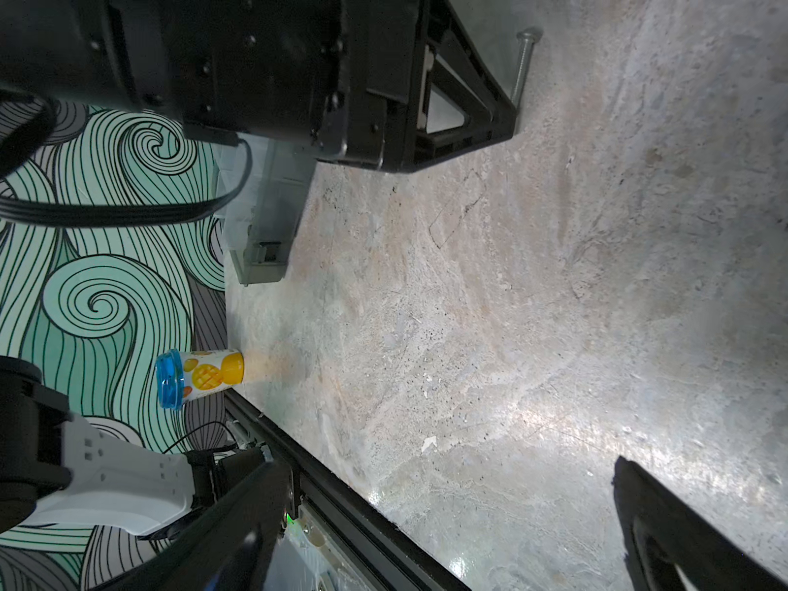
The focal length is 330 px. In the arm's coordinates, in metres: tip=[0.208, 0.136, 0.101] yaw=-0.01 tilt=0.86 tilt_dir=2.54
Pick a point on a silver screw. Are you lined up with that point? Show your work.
Silver screw: pixel (528, 35)
Where the gripper would land, going straight down: (581, 397)
Offset right in the image ≈ -0.028 m
Offset up in the image ≈ 0.177 m
Image right, in the arm's axes = (cos(yaw), sin(yaw)) = (cos(-0.01), sin(-0.01)) = (1.000, -0.010)
Image up, in the arm's axes = (-sin(yaw), cos(yaw)) = (0.010, 1.000)
Move = offset right * image right + offset up * image up = -0.028 * (1.000, -0.010) + 0.177 * (0.010, 1.000) = (-0.026, 0.177) m
Goal = tip + move = (0.208, 0.136) + (-0.026, 0.177) = (0.182, 0.313) m
Length of the move = sqrt((-0.026)^2 + 0.177^2) = 0.179 m
Lined up (within 0.02 m)? 0.179 >= 0.02, so no
